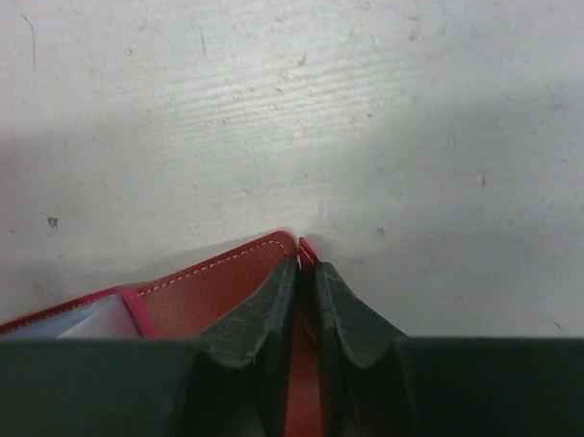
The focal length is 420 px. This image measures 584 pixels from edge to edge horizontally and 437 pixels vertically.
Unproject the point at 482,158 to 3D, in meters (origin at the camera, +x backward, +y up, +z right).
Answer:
(-0.133, 0.020, 0.062)

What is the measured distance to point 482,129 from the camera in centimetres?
13.2

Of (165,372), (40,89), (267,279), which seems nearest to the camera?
(165,372)

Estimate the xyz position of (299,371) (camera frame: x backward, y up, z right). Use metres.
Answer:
(-0.155, -0.057, 0.003)

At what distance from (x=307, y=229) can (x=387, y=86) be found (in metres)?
0.056

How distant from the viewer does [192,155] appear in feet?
0.510

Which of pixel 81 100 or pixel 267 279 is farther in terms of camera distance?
pixel 81 100

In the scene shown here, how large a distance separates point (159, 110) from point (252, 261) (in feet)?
0.213

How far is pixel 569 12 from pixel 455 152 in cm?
5.2

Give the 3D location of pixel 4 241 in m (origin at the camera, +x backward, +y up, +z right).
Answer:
(-0.182, -0.010, -0.122)

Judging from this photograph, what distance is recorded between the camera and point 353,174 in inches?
5.66

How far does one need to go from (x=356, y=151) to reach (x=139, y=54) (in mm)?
85

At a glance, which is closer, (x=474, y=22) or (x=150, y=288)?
(x=474, y=22)

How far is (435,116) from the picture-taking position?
0.134 m

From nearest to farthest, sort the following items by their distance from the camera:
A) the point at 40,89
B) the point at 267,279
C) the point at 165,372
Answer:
the point at 165,372, the point at 267,279, the point at 40,89

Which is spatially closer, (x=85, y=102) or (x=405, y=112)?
(x=405, y=112)

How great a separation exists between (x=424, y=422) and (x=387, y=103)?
121 millimetres

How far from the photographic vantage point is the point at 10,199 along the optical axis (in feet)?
0.581

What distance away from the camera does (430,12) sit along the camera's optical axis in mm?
128

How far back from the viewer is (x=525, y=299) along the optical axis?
5.47 inches

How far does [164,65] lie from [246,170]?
4.8 cm

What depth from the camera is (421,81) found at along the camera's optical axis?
0.133 metres

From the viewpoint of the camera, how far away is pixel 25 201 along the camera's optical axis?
176 mm
